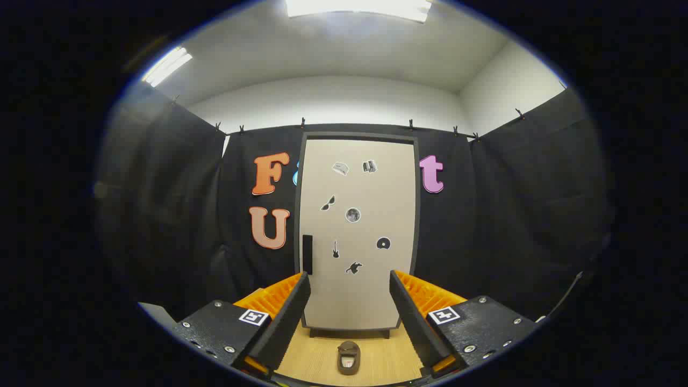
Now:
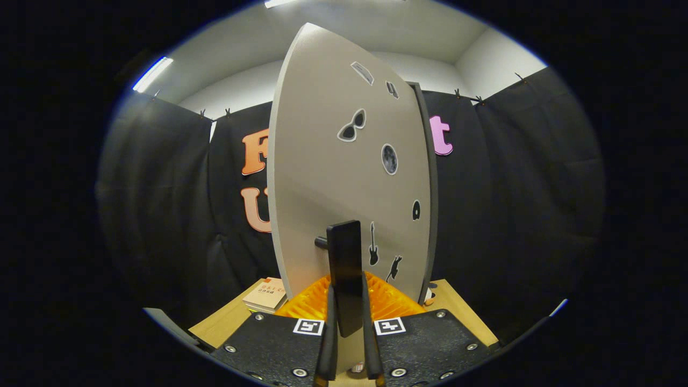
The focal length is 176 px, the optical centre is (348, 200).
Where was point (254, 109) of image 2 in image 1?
[267, 131]
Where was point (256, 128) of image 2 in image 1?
[268, 151]
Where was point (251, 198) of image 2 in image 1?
[259, 216]
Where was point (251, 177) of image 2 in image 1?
[260, 197]
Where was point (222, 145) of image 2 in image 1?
[234, 162]
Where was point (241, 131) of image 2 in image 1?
[254, 152]
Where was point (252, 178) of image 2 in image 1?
[261, 199]
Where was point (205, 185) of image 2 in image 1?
[217, 194]
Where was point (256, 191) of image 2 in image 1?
[264, 211]
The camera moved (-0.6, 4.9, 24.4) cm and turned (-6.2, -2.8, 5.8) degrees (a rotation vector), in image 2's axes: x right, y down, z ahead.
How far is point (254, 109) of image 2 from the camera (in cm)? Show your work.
Match in image 1: (267, 131)
Lens distortion: too large to triangulate
Depth ~ 91.4 cm
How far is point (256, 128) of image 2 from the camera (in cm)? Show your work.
Match in image 1: (268, 151)
Lens distortion: too large to triangulate
Depth ~ 90.5 cm
